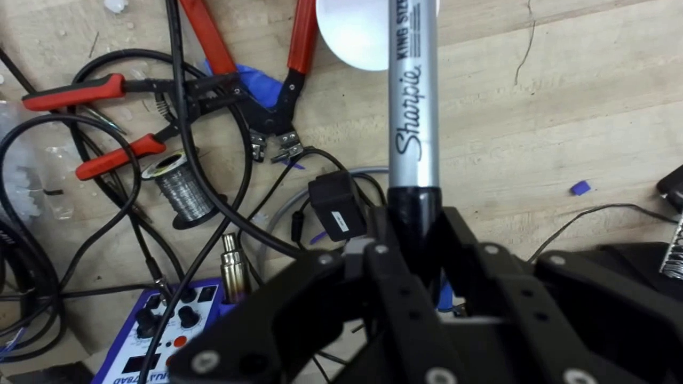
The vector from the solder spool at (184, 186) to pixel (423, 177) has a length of 24.7 cm.
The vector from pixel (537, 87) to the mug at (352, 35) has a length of 19.2 cm.
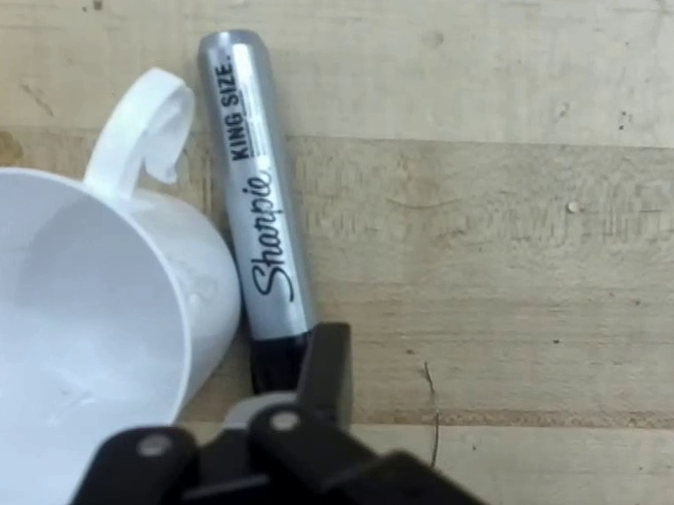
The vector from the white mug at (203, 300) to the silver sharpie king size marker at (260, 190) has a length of 4.8 cm.
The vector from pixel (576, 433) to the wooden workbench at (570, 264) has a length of 5.7 cm.
